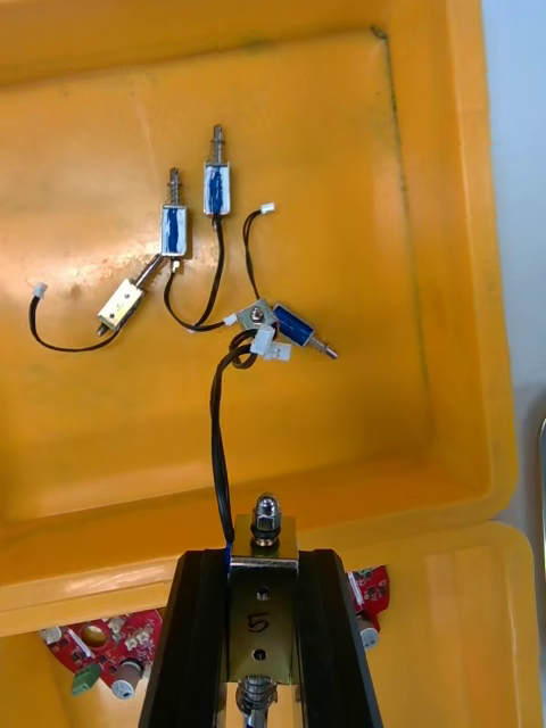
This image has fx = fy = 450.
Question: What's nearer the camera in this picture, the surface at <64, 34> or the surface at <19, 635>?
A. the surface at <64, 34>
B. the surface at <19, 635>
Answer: A

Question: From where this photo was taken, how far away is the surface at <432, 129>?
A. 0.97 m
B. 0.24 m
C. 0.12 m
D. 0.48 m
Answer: B

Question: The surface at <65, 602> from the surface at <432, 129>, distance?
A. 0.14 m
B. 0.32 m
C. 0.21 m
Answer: B

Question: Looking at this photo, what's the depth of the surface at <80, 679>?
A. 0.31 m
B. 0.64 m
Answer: A

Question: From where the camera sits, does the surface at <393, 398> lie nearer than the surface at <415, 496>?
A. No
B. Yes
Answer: A

